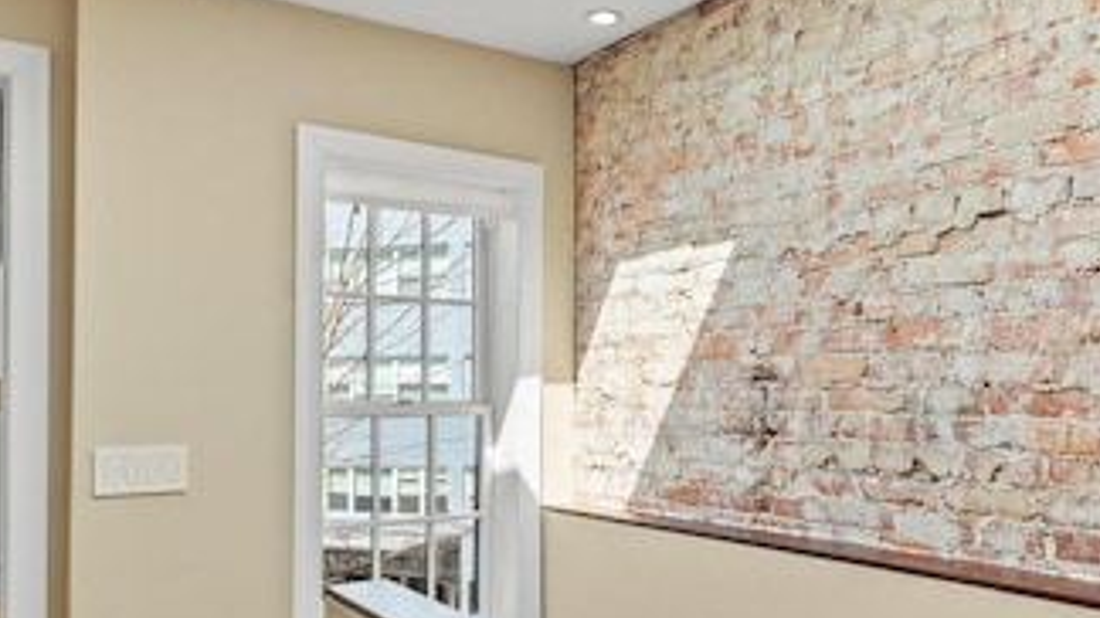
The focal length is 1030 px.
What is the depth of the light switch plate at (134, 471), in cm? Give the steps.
Endpoints: (92, 472), (189, 469)
Actual size ≈ 24.9 cm
Size in the image = √((189 - 92)² + (472 - 469)²) = 97 px
Depth = focal length · actual size / size in the image = 1030 · 24.9 / 97 = 264.4 cm
